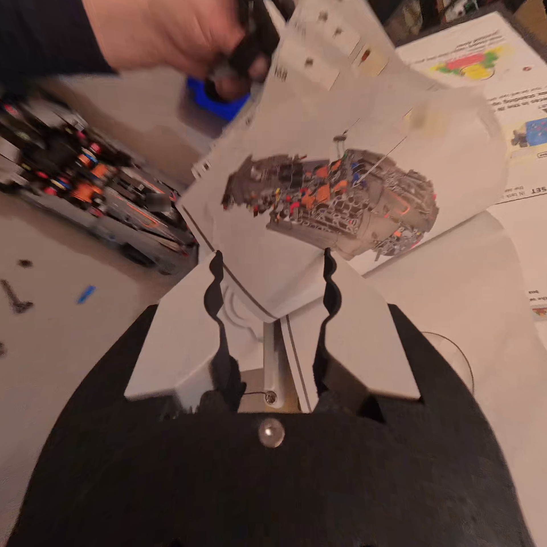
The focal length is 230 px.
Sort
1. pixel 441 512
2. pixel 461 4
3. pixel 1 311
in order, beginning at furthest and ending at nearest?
pixel 461 4 > pixel 1 311 > pixel 441 512

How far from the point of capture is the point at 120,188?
269 mm

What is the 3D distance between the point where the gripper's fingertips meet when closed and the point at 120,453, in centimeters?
12.2

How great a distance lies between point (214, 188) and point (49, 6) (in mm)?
205

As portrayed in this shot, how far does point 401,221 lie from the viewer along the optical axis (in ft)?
0.532

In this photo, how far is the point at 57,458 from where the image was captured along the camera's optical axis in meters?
0.048

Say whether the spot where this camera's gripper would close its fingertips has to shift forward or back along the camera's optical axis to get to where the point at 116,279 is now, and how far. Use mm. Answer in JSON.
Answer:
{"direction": "forward", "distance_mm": 160}

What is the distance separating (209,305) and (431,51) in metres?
0.372

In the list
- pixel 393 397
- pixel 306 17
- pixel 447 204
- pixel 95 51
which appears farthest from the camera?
pixel 95 51

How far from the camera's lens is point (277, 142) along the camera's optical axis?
0.638 feet

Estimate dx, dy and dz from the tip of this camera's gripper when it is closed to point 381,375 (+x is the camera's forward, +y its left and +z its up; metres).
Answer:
(-0.087, -0.030, -0.044)

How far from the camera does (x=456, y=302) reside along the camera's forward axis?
7.06 inches

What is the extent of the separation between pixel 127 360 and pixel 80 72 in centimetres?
33.4

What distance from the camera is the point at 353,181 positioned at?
16.7cm

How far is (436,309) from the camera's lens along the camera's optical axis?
0.596 ft

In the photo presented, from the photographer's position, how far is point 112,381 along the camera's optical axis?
0.063 meters

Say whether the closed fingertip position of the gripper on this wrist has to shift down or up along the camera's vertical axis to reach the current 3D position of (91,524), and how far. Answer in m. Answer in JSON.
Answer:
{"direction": "down", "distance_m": 0.056}

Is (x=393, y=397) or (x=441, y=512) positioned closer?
(x=441, y=512)

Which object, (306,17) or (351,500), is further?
(306,17)

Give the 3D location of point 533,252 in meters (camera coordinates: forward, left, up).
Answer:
(0.192, -0.218, 0.018)

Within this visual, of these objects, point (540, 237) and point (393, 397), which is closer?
point (393, 397)

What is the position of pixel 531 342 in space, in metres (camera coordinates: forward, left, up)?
(0.175, -0.196, -0.052)

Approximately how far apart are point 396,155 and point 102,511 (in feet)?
0.700

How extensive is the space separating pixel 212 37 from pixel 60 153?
215 millimetres

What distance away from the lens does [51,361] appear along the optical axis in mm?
267

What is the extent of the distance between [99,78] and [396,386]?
0.515 meters

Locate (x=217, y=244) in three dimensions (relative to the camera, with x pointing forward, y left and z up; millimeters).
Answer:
(197, 48, 25)
